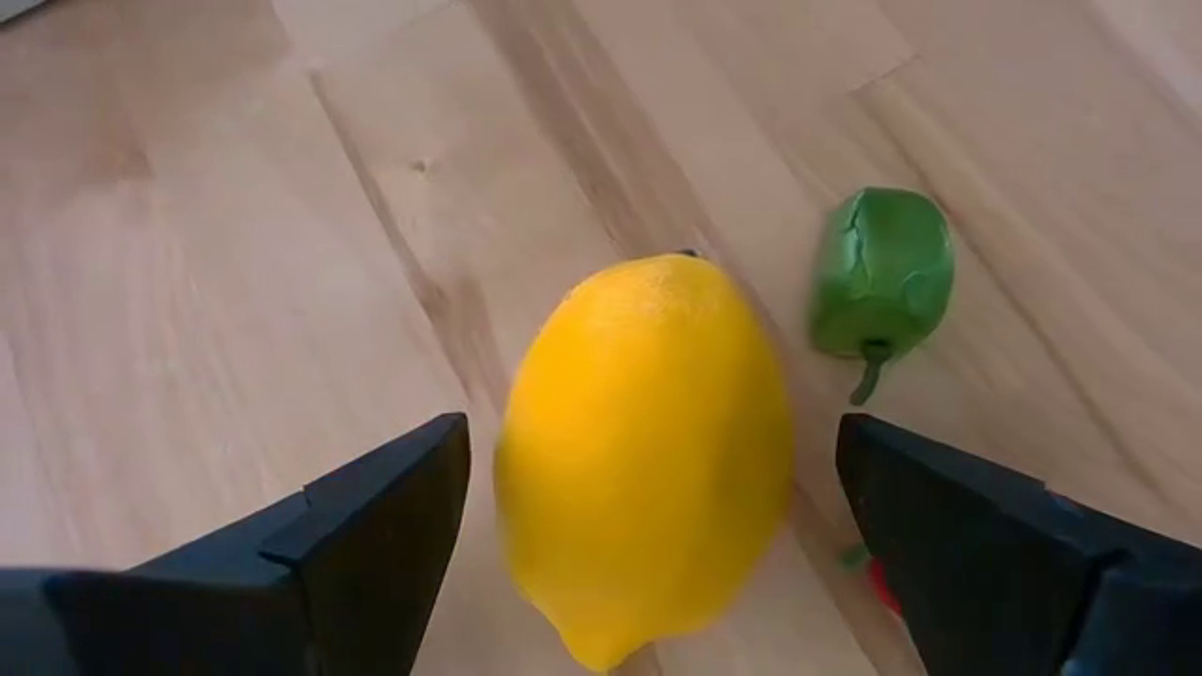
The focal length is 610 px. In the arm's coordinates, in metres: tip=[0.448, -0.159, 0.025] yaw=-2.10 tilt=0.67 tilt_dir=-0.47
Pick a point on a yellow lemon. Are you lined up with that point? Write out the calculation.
Yellow lemon: pixel (639, 451)
Where the gripper would land if it went straight down: (661, 451)
Offset right in the image ≈ -0.005 m
Offset up in the image ≈ -0.004 m
Image right, in the arm's axes = (cos(yaw), sin(yaw)) = (cos(-2.10), sin(-2.10)) = (-0.505, -0.863)
Image up, in the arm's axes = (-sin(yaw), cos(yaw)) = (0.863, -0.505)
Move = offset right × image right + offset up × image up = -0.005 × (-0.505, -0.863) + (-0.004) × (0.863, -0.505) = (-0.001, 0.006) m
Goal = tip + move = (0.448, -0.159) + (-0.001, 0.006) = (0.447, -0.153) m
Distance to move = √((-0.001)² + 0.006²) = 0.006 m
Lined up (within 0.02 m)? 0.006 < 0.02, so yes
